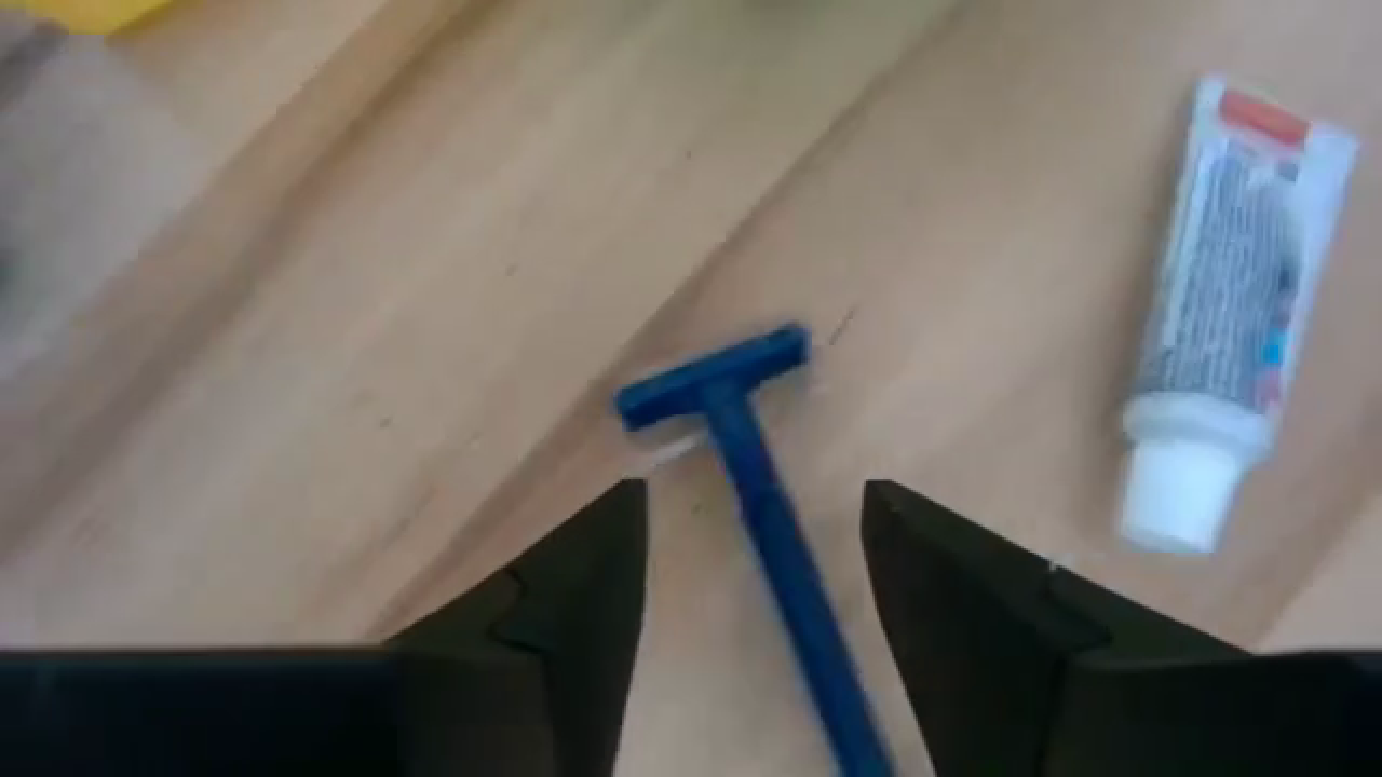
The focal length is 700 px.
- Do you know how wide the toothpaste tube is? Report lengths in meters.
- 0.032 meters
